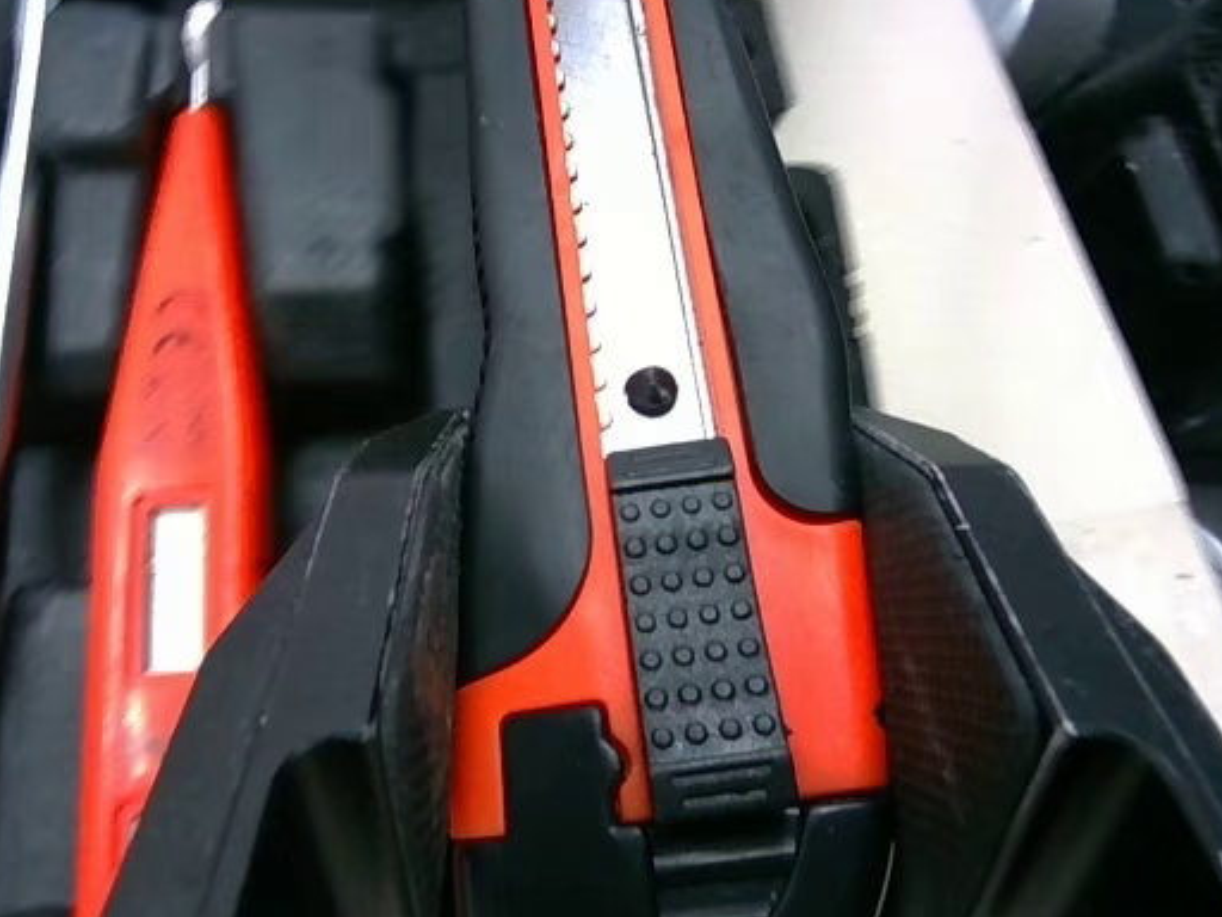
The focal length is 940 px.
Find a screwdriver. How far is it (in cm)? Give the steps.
Pixel: (182, 476)
Endpoints: (97, 481), (269, 489)
Apparent size = sqrt((269 - 97)**2 + (489 - 481)**2) = 172 px
True size ~ 1.8 cm
Distance = focal length * true size / apparent size = 940 * 1.8 / 172 = 9.8 cm
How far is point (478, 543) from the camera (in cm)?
8.3
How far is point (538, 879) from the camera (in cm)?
7.3
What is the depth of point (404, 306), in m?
0.118
